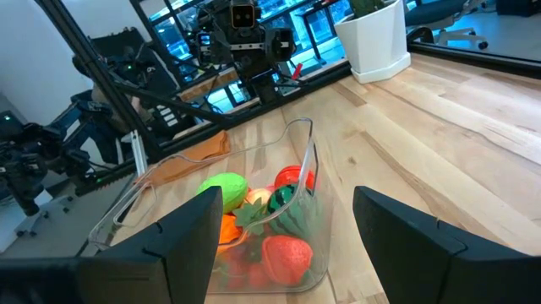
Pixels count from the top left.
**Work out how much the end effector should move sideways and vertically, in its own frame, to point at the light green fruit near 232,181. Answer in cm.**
It's 5.5 centimetres left and 9.2 centimetres down in the gripper's frame.

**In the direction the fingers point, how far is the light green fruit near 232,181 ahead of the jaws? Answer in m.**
0.196 metres ahead.

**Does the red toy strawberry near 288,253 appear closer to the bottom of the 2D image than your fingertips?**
Yes.

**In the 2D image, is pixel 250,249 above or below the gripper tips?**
In the 2D image, pixel 250,249 is below the gripper tips.

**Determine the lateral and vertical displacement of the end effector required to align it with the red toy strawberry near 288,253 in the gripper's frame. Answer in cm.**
Move 0.7 centimetres right and 12.3 centimetres down.

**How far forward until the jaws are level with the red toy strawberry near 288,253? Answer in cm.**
About 11.0 centimetres.

